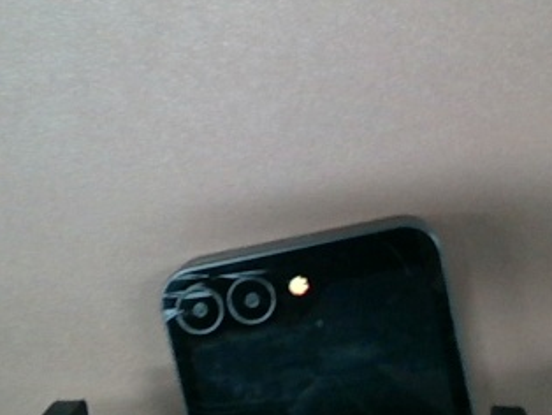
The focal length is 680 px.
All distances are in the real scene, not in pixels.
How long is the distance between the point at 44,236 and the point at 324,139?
8.0cm

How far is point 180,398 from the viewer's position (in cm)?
19.1

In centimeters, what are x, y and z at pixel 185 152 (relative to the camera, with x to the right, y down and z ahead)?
(-2.4, -1.5, 18.3)

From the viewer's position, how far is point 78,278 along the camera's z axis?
19.1 cm

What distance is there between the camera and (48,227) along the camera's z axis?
0.623 feet

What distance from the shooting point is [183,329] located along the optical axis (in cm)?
17.4

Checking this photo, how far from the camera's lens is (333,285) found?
168 mm

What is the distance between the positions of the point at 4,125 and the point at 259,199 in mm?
71

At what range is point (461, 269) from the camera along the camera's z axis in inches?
7.01

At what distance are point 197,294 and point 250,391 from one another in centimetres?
2.8

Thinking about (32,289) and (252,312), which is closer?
(252,312)

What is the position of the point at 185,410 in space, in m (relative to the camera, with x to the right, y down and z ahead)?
(-0.024, 0.055, 0.191)

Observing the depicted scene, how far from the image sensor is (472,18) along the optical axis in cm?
17.1

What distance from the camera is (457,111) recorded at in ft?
0.570

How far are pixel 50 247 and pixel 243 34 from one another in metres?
0.077

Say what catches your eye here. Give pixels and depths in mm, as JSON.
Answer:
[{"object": "small squarish black phone", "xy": [320, 401], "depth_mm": 172}]

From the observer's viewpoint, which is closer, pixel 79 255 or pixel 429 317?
pixel 429 317
